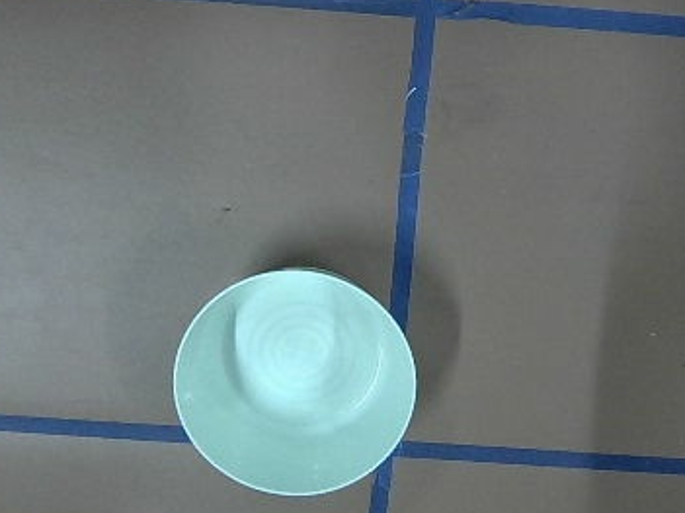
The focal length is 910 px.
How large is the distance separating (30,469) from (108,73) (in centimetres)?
22.5

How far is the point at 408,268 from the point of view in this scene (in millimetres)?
476

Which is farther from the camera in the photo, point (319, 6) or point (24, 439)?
point (24, 439)

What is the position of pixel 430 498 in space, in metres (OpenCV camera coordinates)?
(0.049, 0.136, 0.513)

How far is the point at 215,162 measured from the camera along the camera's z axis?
0.464m

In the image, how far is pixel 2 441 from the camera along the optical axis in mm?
512

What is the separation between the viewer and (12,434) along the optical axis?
0.510 m

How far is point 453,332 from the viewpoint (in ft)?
1.593

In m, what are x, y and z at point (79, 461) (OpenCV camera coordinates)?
(-0.145, 0.113, 0.514)

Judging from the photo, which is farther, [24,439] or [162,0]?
[24,439]

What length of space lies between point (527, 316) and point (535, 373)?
3.3cm

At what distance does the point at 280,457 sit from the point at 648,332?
207mm

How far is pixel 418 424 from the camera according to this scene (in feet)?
1.642

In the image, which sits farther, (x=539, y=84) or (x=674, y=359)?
(x=674, y=359)

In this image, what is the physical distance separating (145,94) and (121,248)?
82 mm

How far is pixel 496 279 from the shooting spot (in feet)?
1.563

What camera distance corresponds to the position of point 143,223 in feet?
1.557

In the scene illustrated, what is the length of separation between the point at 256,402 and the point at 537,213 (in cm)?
18.2

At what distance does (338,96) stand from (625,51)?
14.4 cm

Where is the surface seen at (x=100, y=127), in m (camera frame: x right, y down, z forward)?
(-0.122, -0.065, 0.462)

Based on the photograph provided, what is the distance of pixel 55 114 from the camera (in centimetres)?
46.1
